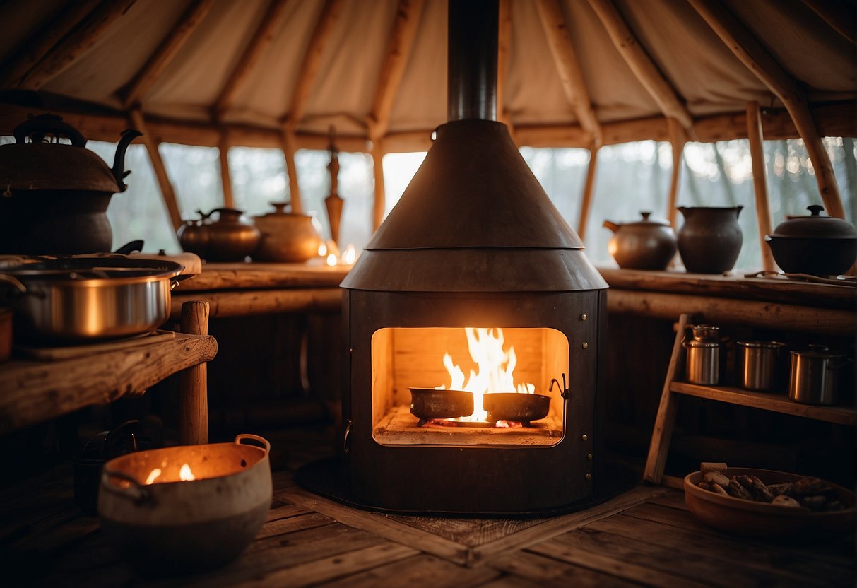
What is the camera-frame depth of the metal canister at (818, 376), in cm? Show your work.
Edges: (789, 361), (848, 361)
Real span across the line of sight ≈ 21.1 cm
Span in the image = 848 − 789 = 59 px
Focal length ≈ 680 px
Distance from the camera = focal length × real span / span in the image = 680 × 21.1 / 59 = 243.2 cm
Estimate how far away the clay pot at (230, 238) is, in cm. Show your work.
Edges: (233, 208), (233, 262)
Real span across the line of sight ≈ 28.6 cm
Span in the image = 262 − 208 = 54 px
Distance from the camera = focal length × real span / span in the image = 680 × 28.6 / 54 = 360.1 cm
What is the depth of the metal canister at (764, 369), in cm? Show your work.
Edges: (761, 341), (761, 392)
Real span across the line of sight ≈ 19.6 cm
Span in the image = 392 − 341 = 51 px
Distance from the camera = focal length × real span / span in the image = 680 × 19.6 / 51 = 261.3 cm
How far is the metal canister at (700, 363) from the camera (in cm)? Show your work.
Edges: (702, 342), (702, 385)
Real span across the line of sight ≈ 17.5 cm
Span in the image = 385 − 342 = 43 px
Distance from the camera = focal length × real span / span in the image = 680 × 17.5 / 43 = 276.7 cm
